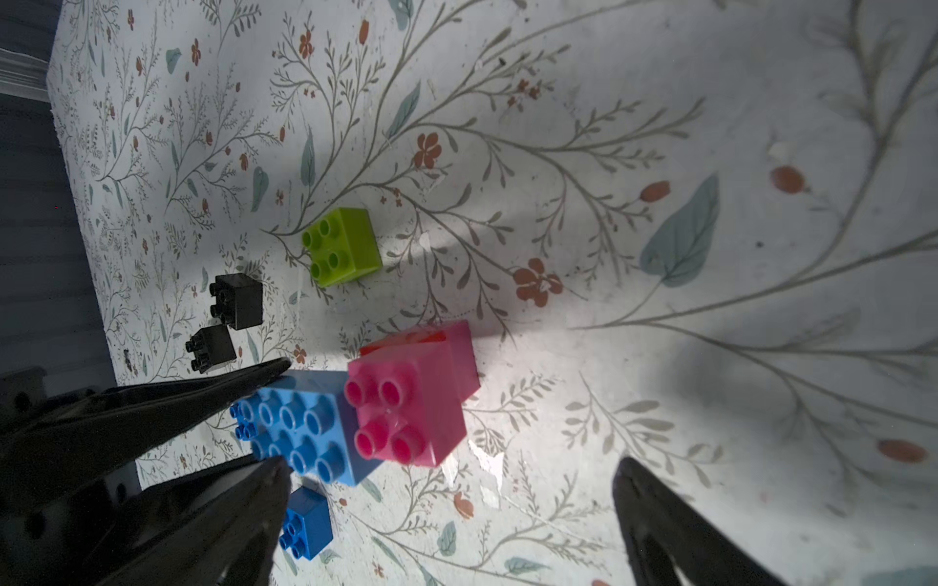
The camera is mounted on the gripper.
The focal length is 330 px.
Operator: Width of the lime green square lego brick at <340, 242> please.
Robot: 3.7 centimetres
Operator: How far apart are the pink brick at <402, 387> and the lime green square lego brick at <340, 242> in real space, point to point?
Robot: 9.5 centimetres
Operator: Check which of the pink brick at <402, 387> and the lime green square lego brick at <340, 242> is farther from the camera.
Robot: The lime green square lego brick
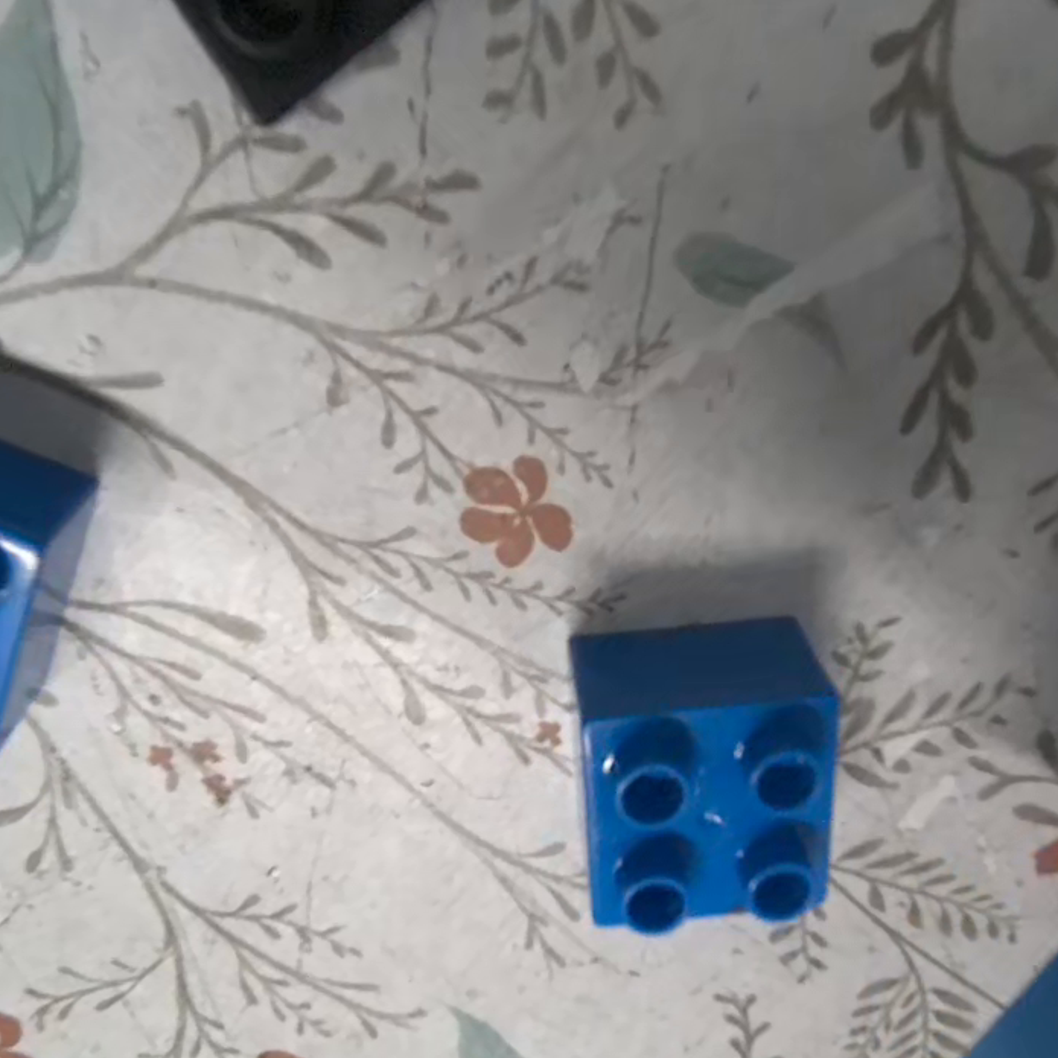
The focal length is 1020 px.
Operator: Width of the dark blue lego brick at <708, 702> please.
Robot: 3.1 centimetres
